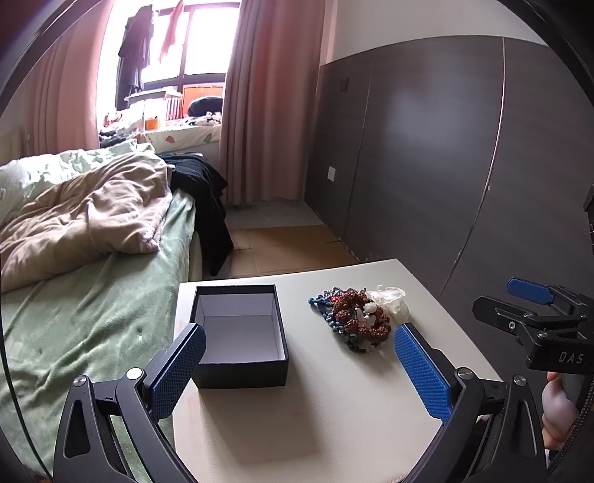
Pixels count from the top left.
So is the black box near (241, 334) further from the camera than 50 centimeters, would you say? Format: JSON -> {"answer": false}
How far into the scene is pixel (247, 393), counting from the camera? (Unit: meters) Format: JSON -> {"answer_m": 0.219}
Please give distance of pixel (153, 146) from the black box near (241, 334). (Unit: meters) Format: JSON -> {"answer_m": 1.666}
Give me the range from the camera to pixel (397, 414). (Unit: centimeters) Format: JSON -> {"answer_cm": 20.4}
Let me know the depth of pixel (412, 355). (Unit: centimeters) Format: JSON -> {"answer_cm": 8.5}
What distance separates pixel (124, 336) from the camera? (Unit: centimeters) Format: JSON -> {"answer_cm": 24.0}
